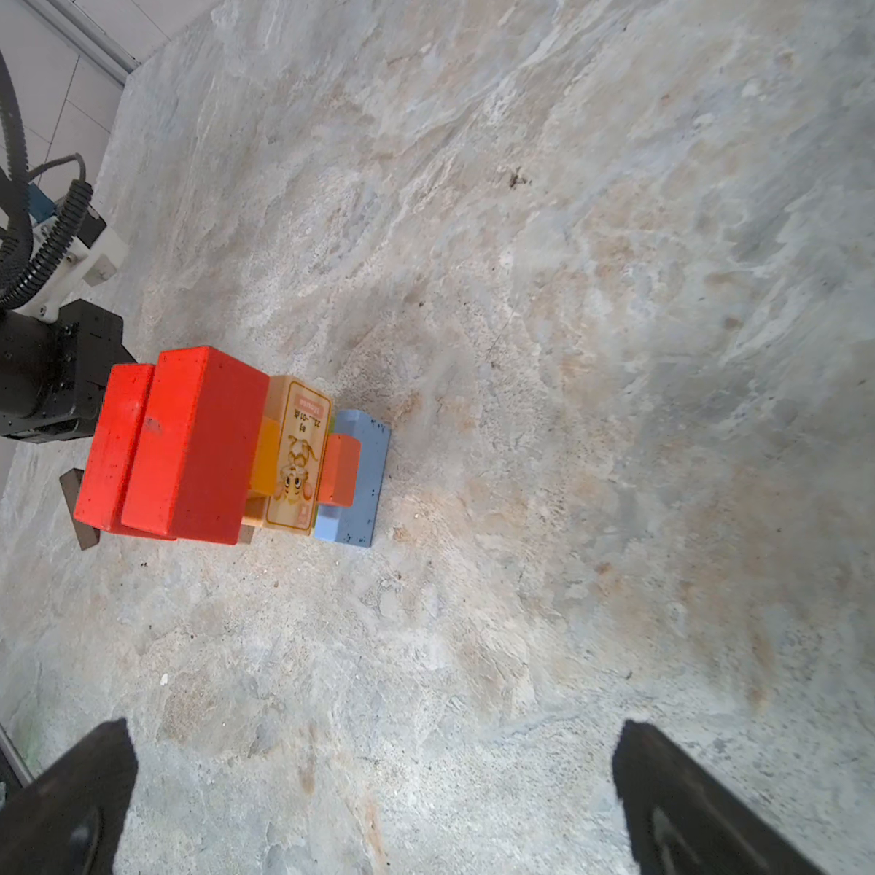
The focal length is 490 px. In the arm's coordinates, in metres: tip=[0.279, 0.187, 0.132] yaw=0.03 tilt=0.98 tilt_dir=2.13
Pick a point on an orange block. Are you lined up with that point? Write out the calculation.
Orange block: at (340, 448)
Where the gripper would land if it went straight down: (557, 703)
Gap right in the image ~ -0.068 m
Gap up in the image ~ 0.098 m
Image right, in the arm's axes = (cos(yaw), sin(yaw)) = (cos(0.03), sin(0.03)) = (1.000, 0.030)
Image up, in the arm's axes = (-sin(yaw), cos(yaw)) = (-0.030, 1.000)
Move = gap right * image right + gap up * image up = -0.068 * (1.000, 0.030) + 0.098 * (-0.030, 1.000) = (-0.071, 0.096) m
Target = tip + move = (0.279, 0.187) + (-0.071, 0.096) = (0.208, 0.283) m
Length of the move = sqrt((-0.071)**2 + 0.096**2) = 0.119 m
Lined up (within 0.02 m)? 0.119 >= 0.02, so no
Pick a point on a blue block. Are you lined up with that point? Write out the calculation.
Blue block: at (340, 523)
Where the gripper would land if it went straight down: (557, 703)
Gap right in the image ~ -0.082 m
Gap up in the image ~ 0.070 m
Image right, in the arm's axes = (cos(yaw), sin(yaw)) = (cos(0.03), sin(0.03)) = (1.000, 0.030)
Image up, in the arm's axes = (-sin(yaw), cos(yaw)) = (-0.030, 1.000)
Move = gap right * image right + gap up * image up = -0.082 * (1.000, 0.030) + 0.070 * (-0.030, 1.000) = (-0.084, 0.068) m
Target = tip + move = (0.279, 0.187) + (-0.084, 0.068) = (0.195, 0.255) m
Length of the move = sqrt((-0.084)**2 + 0.068**2) = 0.108 m
Lined up (within 0.02 m)? 0.108 >= 0.02, so no
